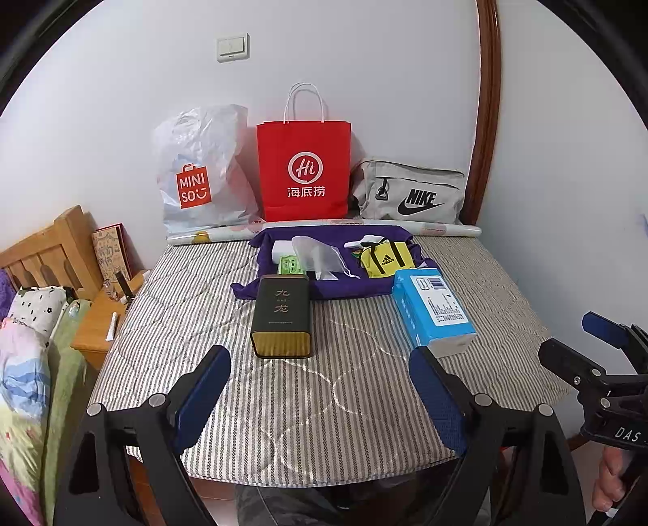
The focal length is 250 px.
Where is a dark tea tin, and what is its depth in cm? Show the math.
Position in the image: (282, 316)
Edge pixels: (252, 316), (310, 316)
Size in pixels = 310 - 252 = 58 px
True size: about 7.9 cm
Distance from the camera = focal length * true size / size in pixels = 250 * 7.9 / 58 = 34.1 cm
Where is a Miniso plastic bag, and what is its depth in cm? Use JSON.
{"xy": [199, 174], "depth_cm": 48.6}
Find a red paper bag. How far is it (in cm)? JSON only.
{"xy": [304, 170], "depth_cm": 57.2}
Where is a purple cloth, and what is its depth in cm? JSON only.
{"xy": [348, 283], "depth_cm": 42.8}
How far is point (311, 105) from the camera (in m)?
0.560
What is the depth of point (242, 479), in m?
0.210
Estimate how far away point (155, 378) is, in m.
0.299
